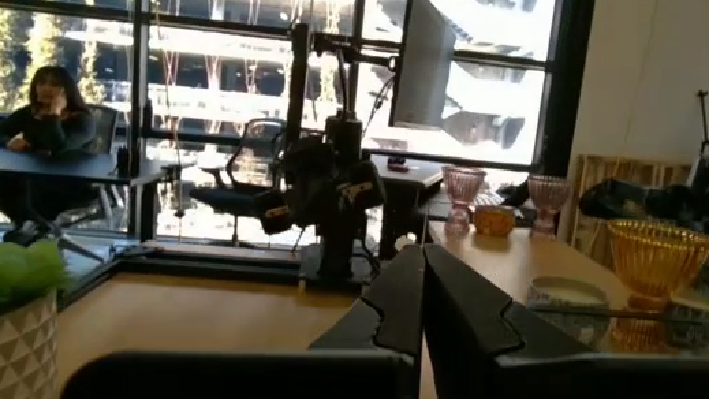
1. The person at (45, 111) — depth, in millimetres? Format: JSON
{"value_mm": 2520}
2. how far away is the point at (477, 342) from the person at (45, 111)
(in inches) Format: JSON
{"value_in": 120.1}
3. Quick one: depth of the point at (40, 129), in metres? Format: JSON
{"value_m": 2.442}
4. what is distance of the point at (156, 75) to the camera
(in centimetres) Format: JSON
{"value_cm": 341.0}
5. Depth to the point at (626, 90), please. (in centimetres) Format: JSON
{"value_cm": 314.2}
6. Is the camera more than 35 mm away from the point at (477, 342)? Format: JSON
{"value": true}
